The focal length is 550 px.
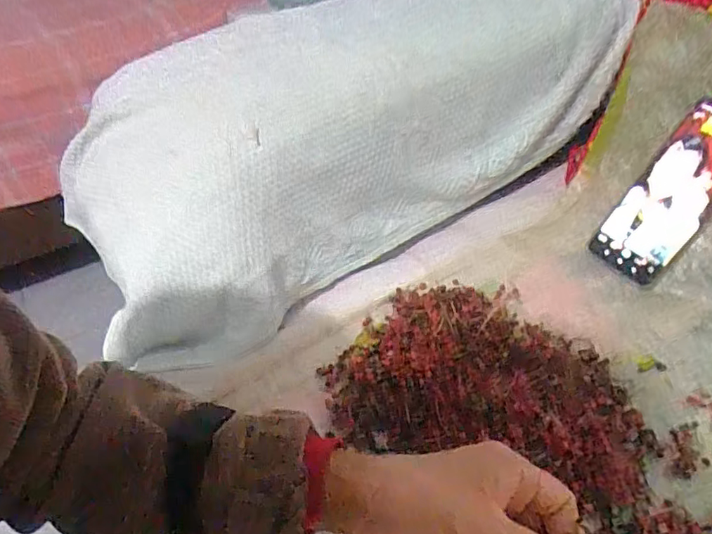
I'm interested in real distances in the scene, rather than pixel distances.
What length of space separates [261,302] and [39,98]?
0.822m

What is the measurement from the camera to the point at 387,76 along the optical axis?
0.501 meters

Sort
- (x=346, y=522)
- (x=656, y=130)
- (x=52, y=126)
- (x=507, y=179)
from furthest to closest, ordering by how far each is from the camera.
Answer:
1. (x=52, y=126)
2. (x=507, y=179)
3. (x=656, y=130)
4. (x=346, y=522)

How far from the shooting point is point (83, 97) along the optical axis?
103.8cm

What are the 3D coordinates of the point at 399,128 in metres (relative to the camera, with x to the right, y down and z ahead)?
(0.037, -0.123, 0.514)

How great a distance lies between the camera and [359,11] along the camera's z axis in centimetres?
55.8

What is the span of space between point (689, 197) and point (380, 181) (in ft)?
0.916

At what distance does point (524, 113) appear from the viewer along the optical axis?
0.599 metres

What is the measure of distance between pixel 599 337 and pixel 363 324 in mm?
206

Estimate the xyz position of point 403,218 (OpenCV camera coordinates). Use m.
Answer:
(0.045, -0.047, 0.565)

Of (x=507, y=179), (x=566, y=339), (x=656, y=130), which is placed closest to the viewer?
(x=566, y=339)

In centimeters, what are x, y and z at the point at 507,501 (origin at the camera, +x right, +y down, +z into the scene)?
(7.7, 12.0, 27.7)

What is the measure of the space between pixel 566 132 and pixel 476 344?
31.3cm

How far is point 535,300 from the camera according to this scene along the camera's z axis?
531mm

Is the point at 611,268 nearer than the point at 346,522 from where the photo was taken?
No

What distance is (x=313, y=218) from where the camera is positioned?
495 mm

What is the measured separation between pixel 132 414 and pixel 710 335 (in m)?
0.486

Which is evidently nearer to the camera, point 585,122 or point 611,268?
point 611,268

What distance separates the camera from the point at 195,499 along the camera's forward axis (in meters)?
0.279

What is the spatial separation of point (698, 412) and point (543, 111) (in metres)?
0.329

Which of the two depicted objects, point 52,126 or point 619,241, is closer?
point 619,241

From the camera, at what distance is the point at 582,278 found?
0.561 metres

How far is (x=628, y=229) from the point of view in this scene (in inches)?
22.35
